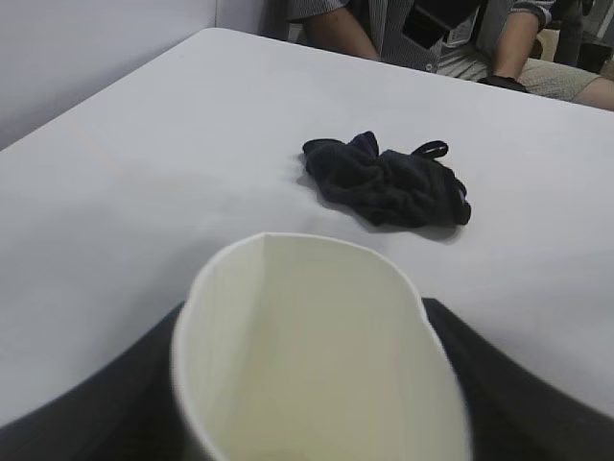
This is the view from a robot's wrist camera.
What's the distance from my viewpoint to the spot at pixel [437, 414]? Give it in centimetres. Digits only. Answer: 10.2
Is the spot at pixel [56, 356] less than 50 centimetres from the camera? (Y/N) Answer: Y
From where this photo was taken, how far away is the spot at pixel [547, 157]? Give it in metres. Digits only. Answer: 0.472
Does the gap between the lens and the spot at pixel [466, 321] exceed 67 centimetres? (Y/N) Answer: N
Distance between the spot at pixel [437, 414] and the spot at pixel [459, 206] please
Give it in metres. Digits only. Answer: 0.270
